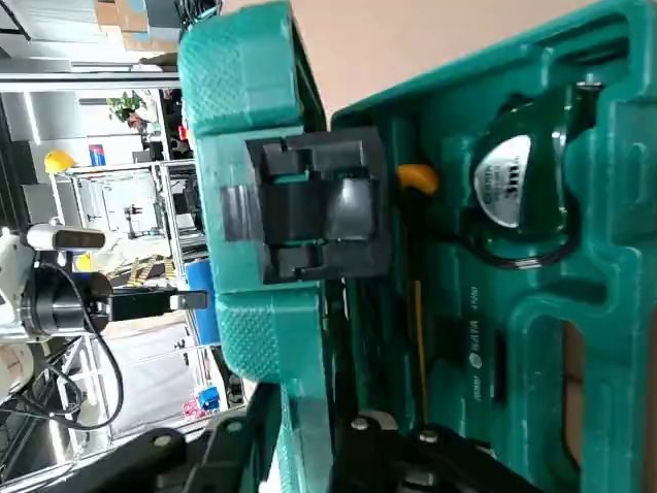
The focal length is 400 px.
[INFO] greater camera distance (point (280,376), the dark latch at (314,210)): point (280,376)
[INFO] more distant of point (291,97) / point (592,397): point (592,397)
[INFO] farther item, point (526,44) vs point (394,347): point (394,347)
[INFO] greater camera distance (point (362,429), point (335,411)): point (335,411)
